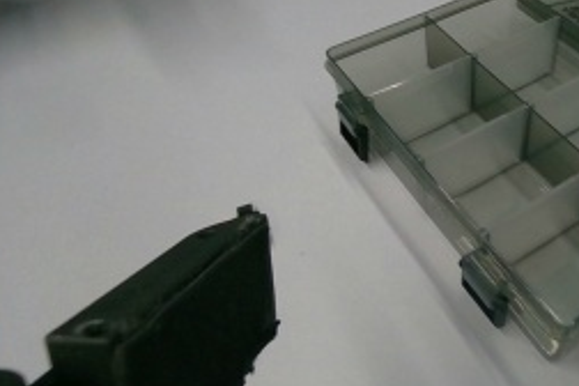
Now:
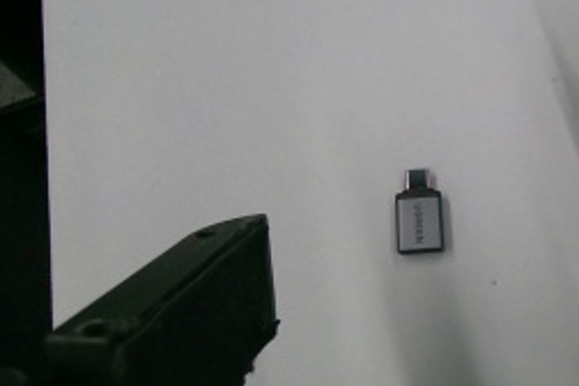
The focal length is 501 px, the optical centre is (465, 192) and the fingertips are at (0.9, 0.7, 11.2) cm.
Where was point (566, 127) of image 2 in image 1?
[331, 161]
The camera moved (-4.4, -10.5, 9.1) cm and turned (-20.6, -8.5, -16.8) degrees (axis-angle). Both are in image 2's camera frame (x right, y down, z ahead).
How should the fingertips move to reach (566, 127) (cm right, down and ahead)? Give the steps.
Same point in image 1: (331, 161)
Lens distortion: small
With the camera's turn undone = (331, 161) rotated by (20.6, 8.5, 16.8) degrees = (442, -57)
Disparity in y = -57 − 127 = -184 px
Pixels from centre = -57 − 192 = -249 px
Depth = (focal length × move down − pixels from centre × move ahead) ÷ disparity = (501 × (-10.5) − (-249) × 9.1) ÷ (-184) = (-5260.5 − (-2265.9)) ÷ (-184) = -2994.6 ÷ (-184) = 16.3 cm
Right of the camera = (x − centre x) × depth ÷ focal length = (566 − 465) × 16.3 ÷ 501 = 3.3 cm
Down from the camera = (y − centre y) × depth ÷ focal length = (127 − 192) × 16.3 ÷ 501 = -2.1 cm
Offset = (right, down, depth) − fingertips = (3.3, -2.1, 16.3) − (0.9, 0.7, 11.2) = (2.4, -2.8, 5.1) cm
If I closed now, would that point be between the fingertips? no
